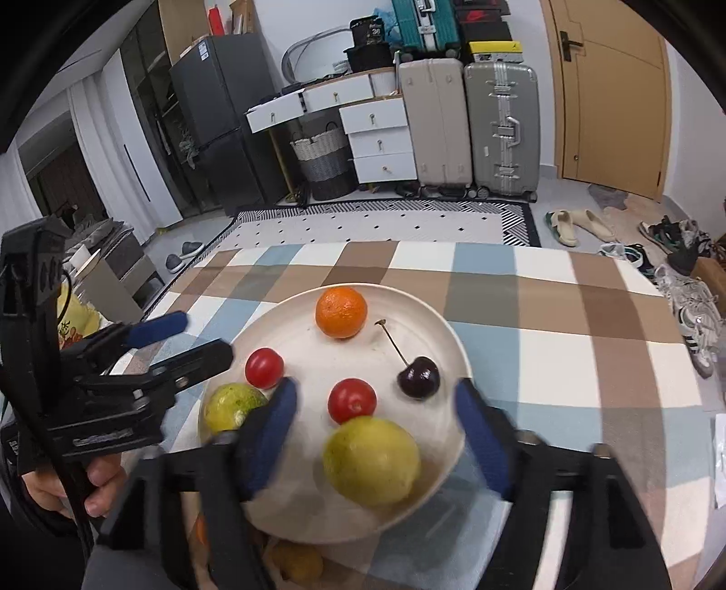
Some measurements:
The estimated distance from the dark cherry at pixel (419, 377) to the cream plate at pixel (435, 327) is 4.3cm.
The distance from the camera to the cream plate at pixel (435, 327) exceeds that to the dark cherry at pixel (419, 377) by 2.7cm.
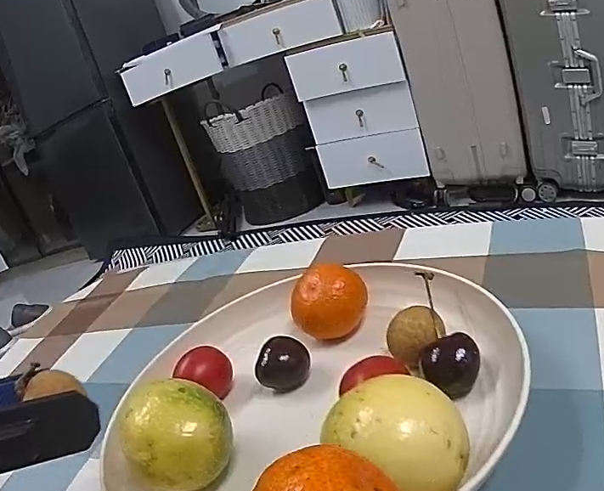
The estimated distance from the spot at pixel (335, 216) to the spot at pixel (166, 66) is 78.0cm.
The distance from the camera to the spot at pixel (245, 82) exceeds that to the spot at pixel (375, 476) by 204.4cm.
